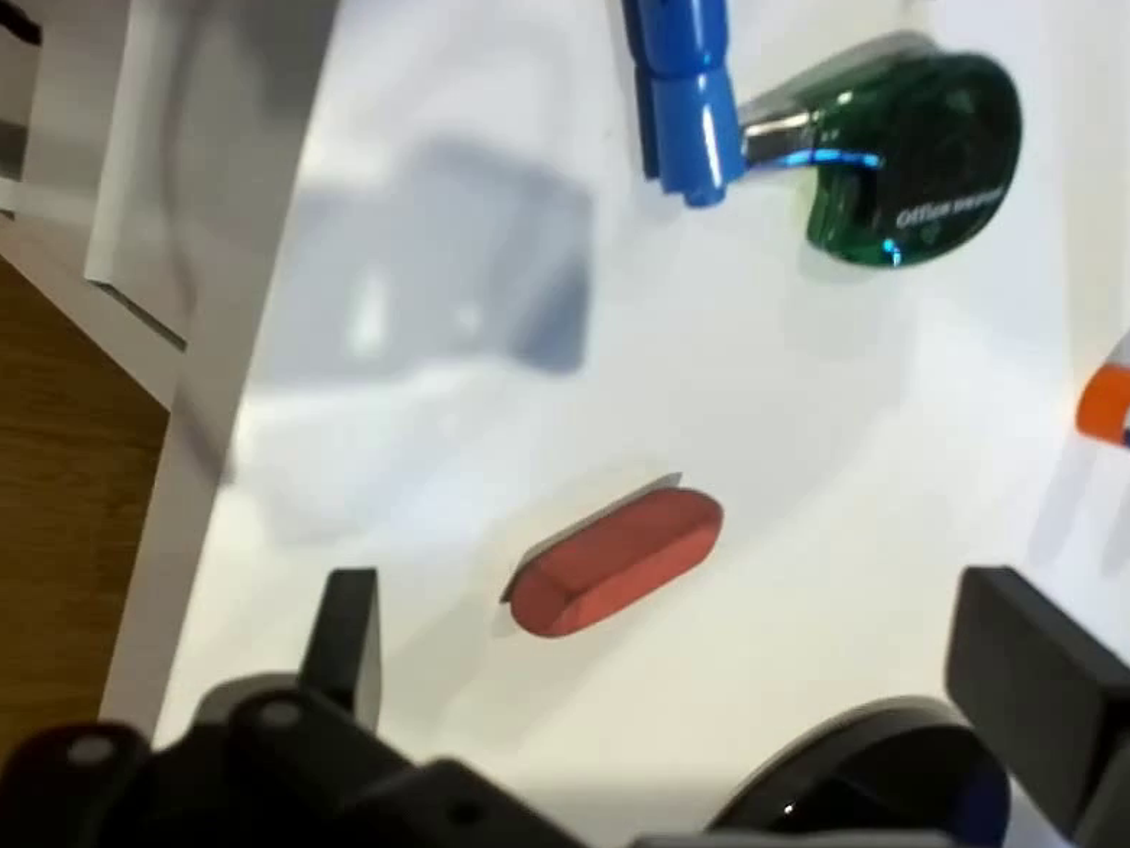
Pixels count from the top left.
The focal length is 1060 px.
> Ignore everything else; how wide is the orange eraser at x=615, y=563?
about 2.4 centimeters
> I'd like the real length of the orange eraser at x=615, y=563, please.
about 6.2 centimeters
